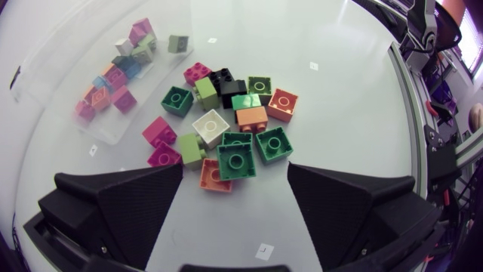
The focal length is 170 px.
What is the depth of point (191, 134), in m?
0.18
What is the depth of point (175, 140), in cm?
20.6
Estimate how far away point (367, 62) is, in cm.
27.2
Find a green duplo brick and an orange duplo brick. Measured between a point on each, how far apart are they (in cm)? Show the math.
Green duplo brick: at (176, 103), depth ≈ 21.5 cm
Orange duplo brick: at (281, 109), depth ≈ 19.5 cm
Gap across the image ≈ 13.0 cm
Depth gap = 21.5 - 19.5 = 2.0 cm
Total distance = √(gap across the image² + depth gap²) = √(13.0² + 2.0²) = 13.2 cm
